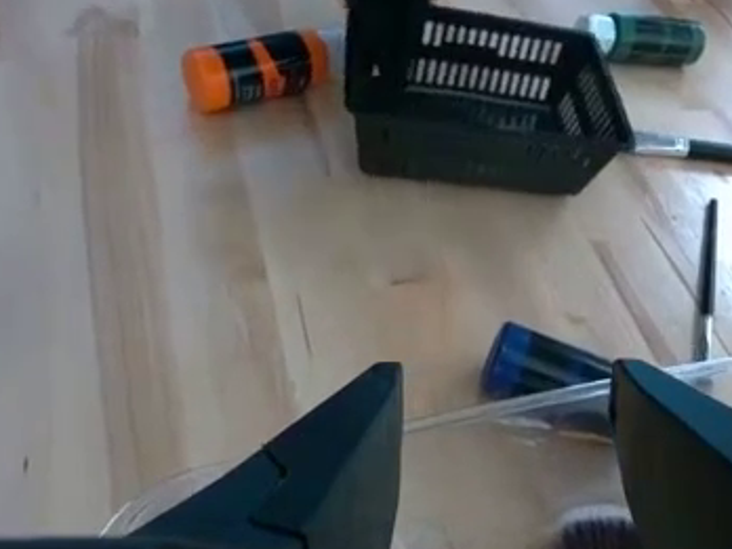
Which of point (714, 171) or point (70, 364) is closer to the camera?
point (70, 364)

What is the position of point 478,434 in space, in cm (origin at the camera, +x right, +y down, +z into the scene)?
(4.9, 6.9, 29.1)

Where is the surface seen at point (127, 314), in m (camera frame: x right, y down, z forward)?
(-0.101, 0.017, 0.309)

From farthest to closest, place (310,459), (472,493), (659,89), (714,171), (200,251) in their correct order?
(659,89), (714,171), (200,251), (472,493), (310,459)

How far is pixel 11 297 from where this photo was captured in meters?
0.31

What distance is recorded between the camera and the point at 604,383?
279mm

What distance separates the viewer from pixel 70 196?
34.7 centimetres

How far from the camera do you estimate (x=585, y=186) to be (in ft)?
1.25

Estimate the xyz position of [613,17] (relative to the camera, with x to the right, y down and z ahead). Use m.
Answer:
(0.181, -0.188, 0.484)

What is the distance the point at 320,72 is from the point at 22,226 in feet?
0.59

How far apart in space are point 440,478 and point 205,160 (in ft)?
0.68

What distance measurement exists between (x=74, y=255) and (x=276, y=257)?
0.289 feet

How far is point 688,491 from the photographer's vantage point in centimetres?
8.1

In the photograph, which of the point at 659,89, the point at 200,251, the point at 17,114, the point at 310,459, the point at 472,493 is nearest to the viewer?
the point at 310,459

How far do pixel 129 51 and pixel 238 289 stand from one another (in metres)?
0.19

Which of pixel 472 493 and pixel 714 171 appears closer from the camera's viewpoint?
pixel 472 493

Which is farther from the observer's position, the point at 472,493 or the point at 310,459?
the point at 472,493

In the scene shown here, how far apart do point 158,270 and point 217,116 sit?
11.4 centimetres

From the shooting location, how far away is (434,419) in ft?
0.96

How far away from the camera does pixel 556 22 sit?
1.728 feet

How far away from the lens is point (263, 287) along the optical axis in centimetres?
32.7

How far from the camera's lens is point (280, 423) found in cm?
28.5

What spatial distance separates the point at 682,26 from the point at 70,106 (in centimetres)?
41.7
